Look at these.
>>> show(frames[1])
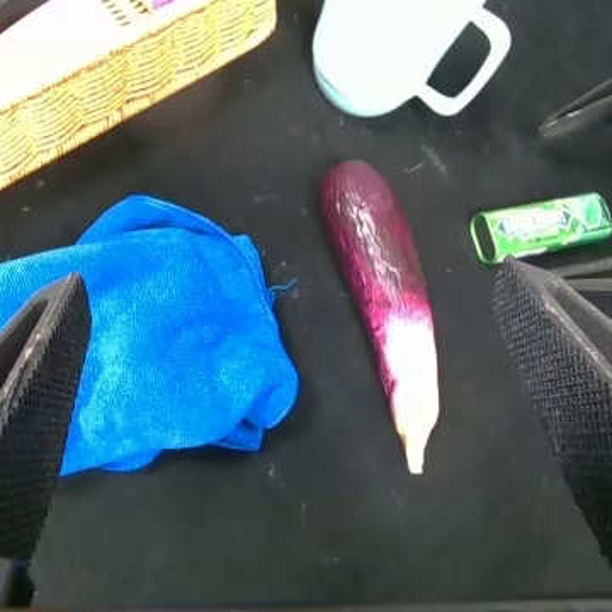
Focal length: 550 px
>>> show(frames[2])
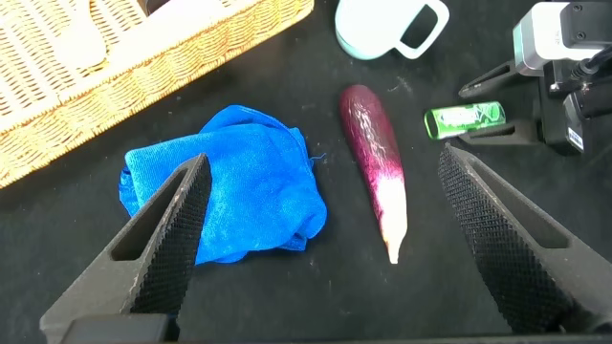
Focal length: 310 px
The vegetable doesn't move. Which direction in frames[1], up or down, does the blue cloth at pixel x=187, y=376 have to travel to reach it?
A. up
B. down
A

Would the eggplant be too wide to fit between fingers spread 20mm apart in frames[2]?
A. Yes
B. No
A

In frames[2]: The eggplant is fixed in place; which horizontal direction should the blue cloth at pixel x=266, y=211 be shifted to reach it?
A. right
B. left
A

